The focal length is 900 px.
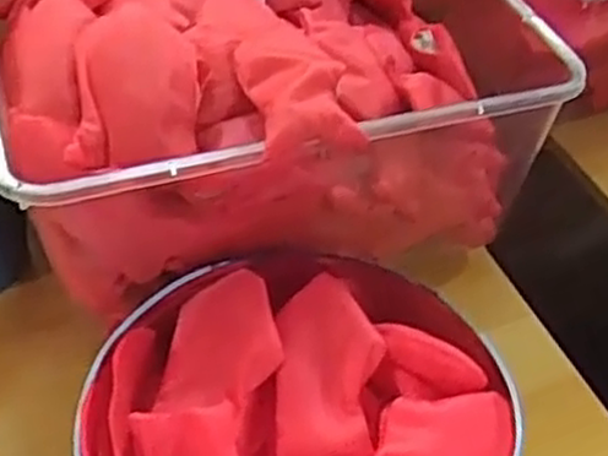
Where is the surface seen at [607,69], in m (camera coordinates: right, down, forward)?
(0.238, -0.125, 0.687)

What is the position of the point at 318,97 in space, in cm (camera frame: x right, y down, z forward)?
(0.7, -6.1, 42.2)

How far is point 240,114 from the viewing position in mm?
456

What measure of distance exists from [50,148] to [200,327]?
0.11 m

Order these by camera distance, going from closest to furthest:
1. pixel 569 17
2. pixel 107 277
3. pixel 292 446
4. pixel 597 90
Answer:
pixel 292 446 < pixel 107 277 < pixel 569 17 < pixel 597 90

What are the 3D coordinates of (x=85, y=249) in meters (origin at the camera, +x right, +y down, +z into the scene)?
(-0.106, 0.010, 0.457)

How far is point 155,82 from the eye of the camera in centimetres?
43.6

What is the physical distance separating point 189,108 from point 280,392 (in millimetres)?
143

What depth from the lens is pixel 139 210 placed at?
1.478ft

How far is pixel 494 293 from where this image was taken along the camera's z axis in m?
0.55

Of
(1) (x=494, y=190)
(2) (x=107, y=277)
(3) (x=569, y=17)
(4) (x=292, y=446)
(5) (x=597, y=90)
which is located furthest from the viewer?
(5) (x=597, y=90)

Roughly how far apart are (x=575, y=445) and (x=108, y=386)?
24.3 centimetres

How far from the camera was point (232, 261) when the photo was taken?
1.587 ft

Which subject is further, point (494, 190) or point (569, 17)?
point (569, 17)

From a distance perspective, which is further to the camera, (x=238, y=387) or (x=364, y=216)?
(x=364, y=216)

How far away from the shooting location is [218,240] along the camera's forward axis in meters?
0.47

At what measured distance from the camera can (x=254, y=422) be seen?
1.447 feet

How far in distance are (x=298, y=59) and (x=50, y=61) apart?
131 mm

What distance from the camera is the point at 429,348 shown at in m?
0.43

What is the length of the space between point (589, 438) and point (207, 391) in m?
0.20

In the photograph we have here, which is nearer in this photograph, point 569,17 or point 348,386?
point 348,386

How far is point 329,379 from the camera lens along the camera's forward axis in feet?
1.43

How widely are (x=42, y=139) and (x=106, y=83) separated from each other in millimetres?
39
